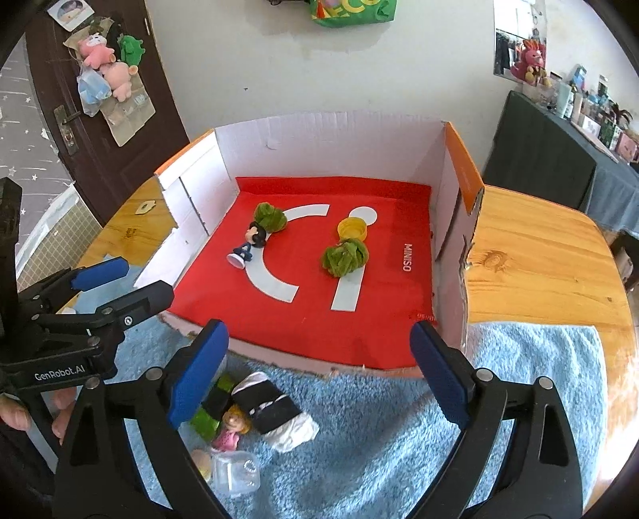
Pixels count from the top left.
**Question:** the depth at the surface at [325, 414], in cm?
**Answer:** 15.1 centimetres

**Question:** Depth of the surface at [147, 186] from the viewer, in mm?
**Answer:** 466 millimetres

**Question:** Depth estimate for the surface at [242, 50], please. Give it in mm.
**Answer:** 859 millimetres

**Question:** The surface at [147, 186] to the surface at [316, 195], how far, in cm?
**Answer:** 43.9 centimetres

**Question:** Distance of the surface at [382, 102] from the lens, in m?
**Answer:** 0.969 metres

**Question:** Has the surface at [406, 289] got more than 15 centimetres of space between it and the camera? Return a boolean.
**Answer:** true

